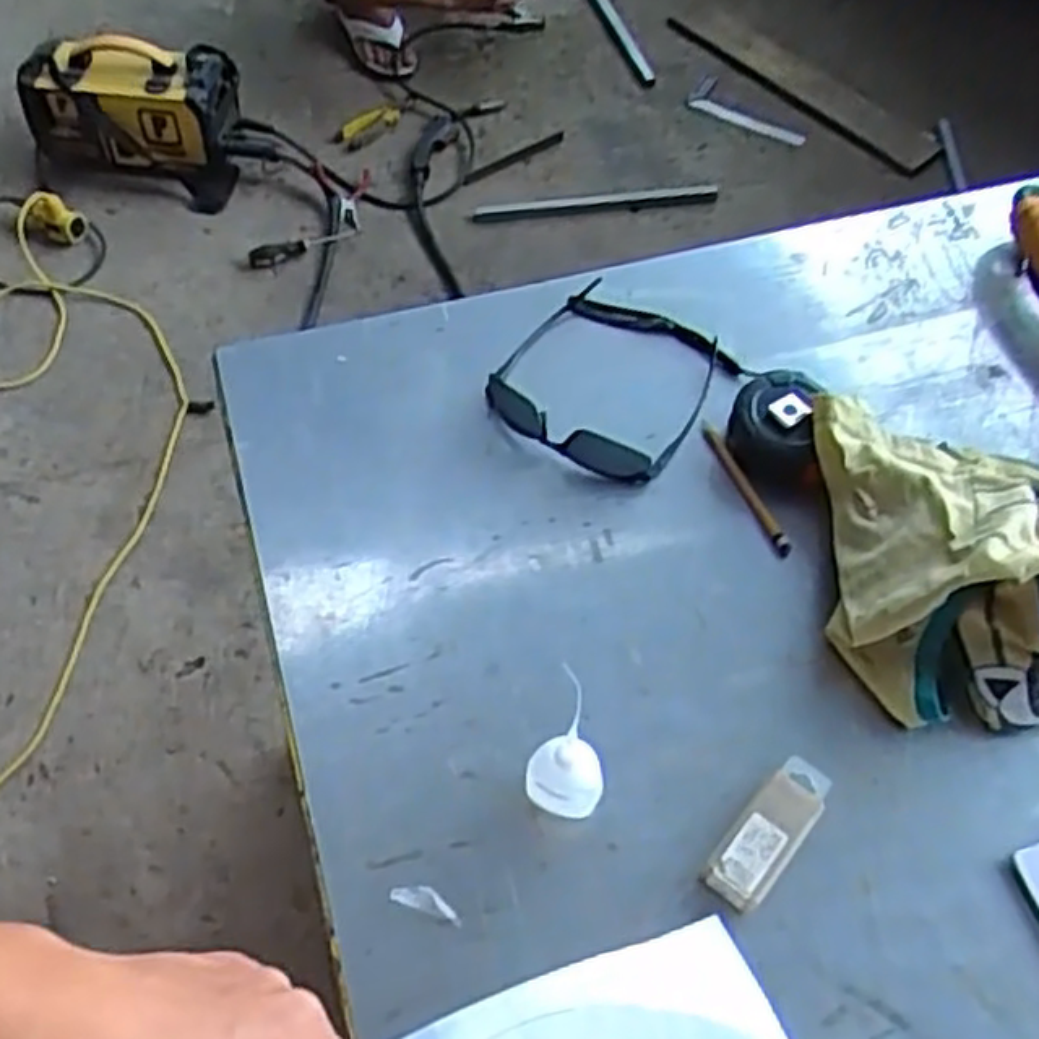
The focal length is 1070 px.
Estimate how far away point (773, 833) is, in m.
0.628
